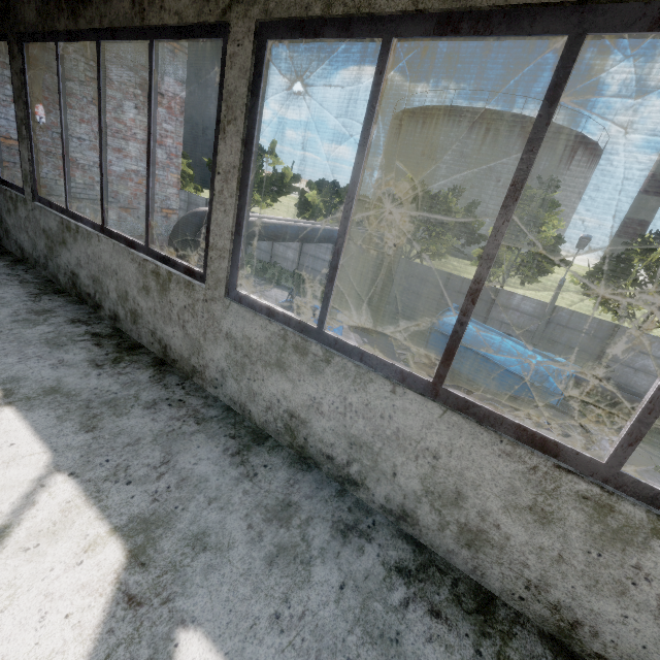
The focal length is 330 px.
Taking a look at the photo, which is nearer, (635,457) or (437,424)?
(437,424)

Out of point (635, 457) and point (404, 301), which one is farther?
point (404, 301)

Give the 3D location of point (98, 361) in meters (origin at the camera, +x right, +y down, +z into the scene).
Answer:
(-1.84, 0.25, 2.62)

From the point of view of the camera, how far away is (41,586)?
1.26m

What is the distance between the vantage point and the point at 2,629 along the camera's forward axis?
1128 millimetres

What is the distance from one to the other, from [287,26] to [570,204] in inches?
3980

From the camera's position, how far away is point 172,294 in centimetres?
259

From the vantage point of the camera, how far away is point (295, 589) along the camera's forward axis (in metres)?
1.45

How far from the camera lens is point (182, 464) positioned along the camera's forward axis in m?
1.91

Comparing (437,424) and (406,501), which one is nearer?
(437,424)

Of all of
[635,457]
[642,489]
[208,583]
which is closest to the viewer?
[642,489]

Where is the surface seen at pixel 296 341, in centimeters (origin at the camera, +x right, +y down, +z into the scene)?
(-20, 7, 200)

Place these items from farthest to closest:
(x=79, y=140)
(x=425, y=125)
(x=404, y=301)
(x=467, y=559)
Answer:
1. (x=425, y=125)
2. (x=404, y=301)
3. (x=79, y=140)
4. (x=467, y=559)

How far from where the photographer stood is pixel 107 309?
3.23 metres

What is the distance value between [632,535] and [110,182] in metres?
9.30

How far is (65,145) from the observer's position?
3.12m

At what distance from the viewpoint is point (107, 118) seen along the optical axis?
6.72m

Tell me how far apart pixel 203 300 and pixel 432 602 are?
2209 mm

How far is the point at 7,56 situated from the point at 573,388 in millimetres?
23217

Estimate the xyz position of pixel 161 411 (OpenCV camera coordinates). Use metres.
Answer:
(-1.16, 0.56, 2.26)

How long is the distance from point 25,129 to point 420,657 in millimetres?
5343

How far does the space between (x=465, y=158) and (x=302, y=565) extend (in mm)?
87440

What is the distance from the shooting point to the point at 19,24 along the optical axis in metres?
3.07
